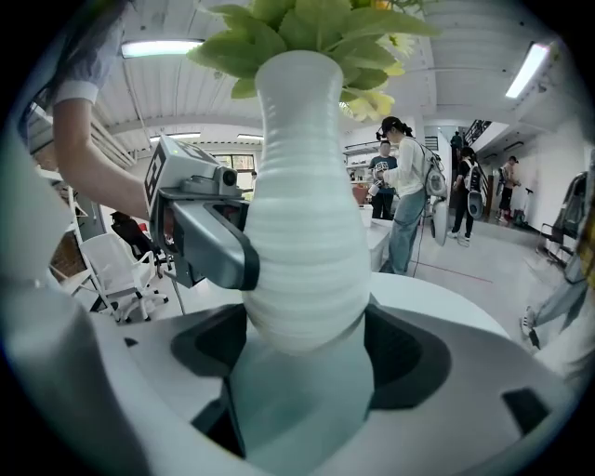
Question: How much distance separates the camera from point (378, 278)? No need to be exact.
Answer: ~0.31 m

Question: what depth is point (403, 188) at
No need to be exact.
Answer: ~0.95 m

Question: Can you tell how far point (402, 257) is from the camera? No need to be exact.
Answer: ~1.06 m

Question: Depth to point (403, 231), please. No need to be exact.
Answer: ~1.00 m

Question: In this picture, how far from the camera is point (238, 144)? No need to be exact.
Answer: ~4.45 m

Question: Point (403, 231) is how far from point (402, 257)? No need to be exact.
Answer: ~0.23 m

